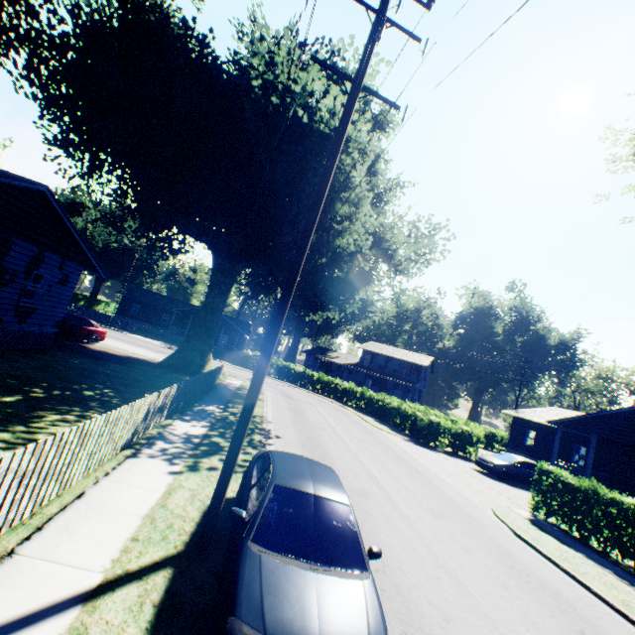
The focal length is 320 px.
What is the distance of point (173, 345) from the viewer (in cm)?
3994

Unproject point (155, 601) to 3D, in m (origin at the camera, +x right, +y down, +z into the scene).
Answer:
(-1.98, 3.47, 3.87)

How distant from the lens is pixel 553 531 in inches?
475

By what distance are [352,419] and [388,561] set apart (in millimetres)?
19428

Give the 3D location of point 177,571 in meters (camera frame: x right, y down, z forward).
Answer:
(-1.96, 3.55, 4.43)

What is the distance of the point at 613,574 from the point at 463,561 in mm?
6064

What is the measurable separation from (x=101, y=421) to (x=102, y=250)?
196 ft

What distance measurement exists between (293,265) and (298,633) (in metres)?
4.74

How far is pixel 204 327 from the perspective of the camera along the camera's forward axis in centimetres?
2223

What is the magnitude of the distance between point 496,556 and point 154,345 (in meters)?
32.9

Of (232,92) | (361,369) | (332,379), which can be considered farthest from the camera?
(361,369)

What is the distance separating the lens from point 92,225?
2201 inches

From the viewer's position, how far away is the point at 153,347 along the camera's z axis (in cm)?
3097

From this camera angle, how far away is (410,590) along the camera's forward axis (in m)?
5.84

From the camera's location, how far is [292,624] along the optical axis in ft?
10.2

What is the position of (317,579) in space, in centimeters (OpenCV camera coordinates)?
(1, 303, 367)

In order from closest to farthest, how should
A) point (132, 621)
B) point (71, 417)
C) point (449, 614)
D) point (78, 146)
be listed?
point (132, 621) → point (449, 614) → point (71, 417) → point (78, 146)

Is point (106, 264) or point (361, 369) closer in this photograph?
point (361, 369)

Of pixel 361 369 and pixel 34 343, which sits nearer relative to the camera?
pixel 34 343

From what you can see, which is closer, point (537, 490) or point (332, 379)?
point (537, 490)

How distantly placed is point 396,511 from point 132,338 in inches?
1260

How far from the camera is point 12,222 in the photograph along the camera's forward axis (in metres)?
11.9

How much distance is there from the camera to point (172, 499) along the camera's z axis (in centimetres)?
615
